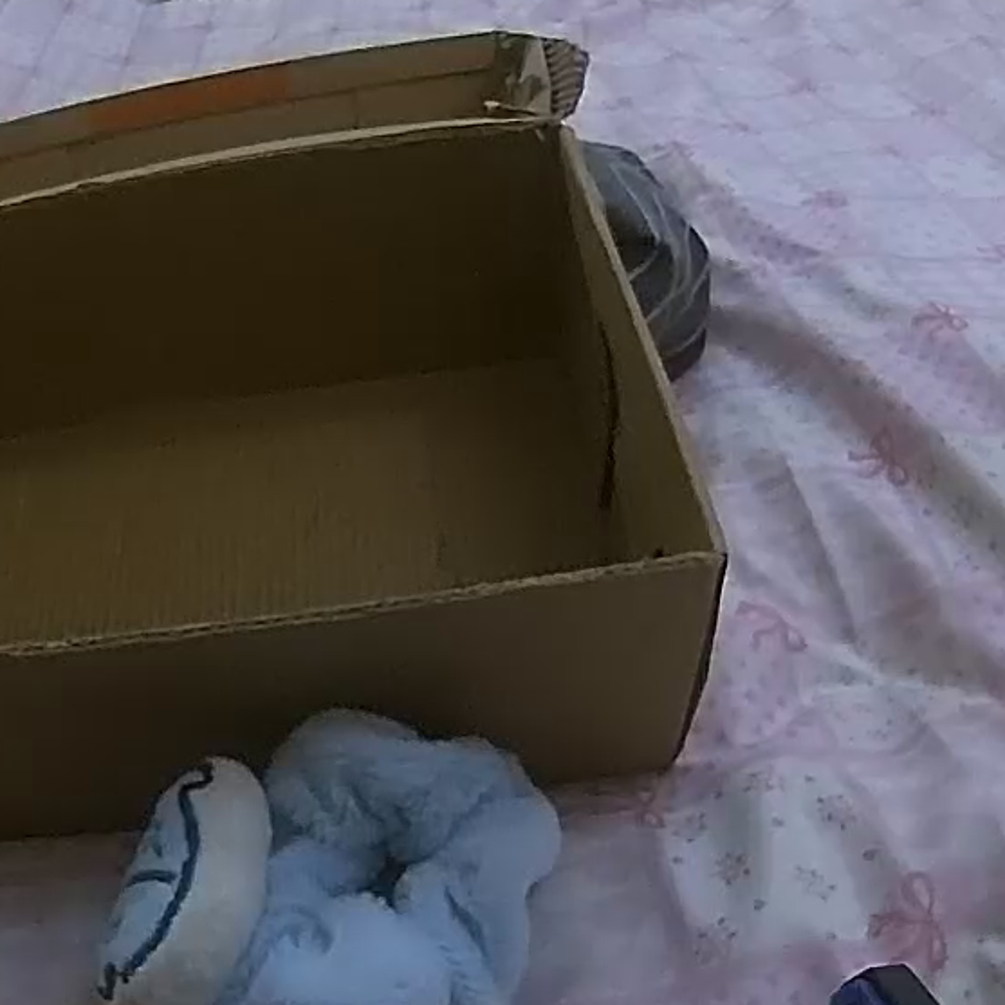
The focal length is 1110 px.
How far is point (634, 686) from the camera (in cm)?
26.0
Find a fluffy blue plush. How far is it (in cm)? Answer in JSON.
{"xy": [414, 847], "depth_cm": 24.4}
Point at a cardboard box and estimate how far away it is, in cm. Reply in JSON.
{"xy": [132, 432], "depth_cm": 40.5}
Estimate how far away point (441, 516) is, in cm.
36.2
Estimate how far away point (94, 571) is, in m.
0.369
